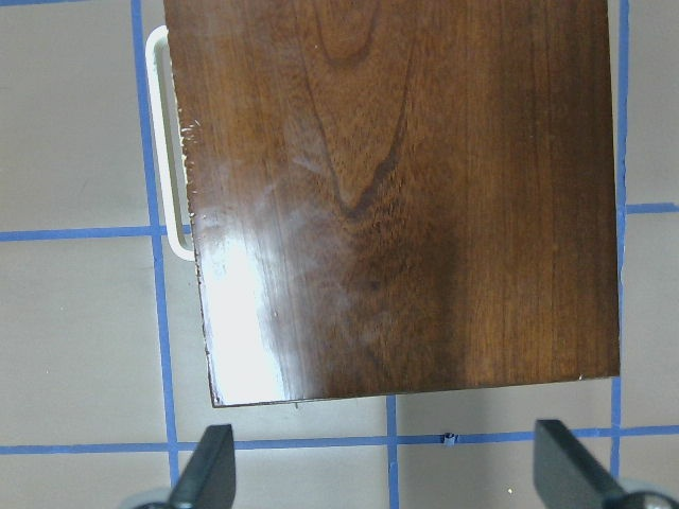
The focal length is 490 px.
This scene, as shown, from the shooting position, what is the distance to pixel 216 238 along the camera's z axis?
0.301 meters

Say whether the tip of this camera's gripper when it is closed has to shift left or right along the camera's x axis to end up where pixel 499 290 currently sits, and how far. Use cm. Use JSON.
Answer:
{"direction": "right", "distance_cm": 8.4}

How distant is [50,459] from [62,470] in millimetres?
17

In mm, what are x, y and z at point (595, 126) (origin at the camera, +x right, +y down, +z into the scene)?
(150, -77, 290)

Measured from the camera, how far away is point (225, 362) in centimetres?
30.7

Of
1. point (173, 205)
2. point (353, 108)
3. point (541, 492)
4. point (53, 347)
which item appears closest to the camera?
point (541, 492)

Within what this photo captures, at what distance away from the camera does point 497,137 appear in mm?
292

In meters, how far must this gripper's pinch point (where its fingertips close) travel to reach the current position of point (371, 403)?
0.382

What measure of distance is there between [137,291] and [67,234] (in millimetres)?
94

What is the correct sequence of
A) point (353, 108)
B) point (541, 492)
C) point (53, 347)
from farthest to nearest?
point (53, 347), point (353, 108), point (541, 492)

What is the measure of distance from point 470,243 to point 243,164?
14.5 cm

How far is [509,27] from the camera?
0.937ft

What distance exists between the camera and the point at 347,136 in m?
0.294

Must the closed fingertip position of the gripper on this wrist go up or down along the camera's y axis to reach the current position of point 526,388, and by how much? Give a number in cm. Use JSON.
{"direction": "down", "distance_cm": 8.3}

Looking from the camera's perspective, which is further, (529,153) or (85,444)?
(85,444)

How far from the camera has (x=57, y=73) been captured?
50.4 centimetres

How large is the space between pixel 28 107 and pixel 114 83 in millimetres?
95

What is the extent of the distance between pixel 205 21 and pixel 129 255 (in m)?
0.305

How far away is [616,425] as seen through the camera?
52.7cm

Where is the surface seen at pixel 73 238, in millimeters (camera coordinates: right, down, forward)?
(-284, -20, 520)

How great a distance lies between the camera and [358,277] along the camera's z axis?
302 mm

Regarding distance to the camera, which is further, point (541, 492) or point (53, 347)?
point (53, 347)

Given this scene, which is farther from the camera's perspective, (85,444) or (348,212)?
(85,444)

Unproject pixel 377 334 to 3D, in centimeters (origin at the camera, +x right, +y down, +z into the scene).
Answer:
(2.2, 4.8, 30.5)

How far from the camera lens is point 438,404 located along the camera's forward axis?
0.527 m

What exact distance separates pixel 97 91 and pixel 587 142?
1.517 feet

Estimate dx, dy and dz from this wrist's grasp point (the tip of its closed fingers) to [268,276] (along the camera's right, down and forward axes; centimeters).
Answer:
(-5.8, -4.5, 14.3)
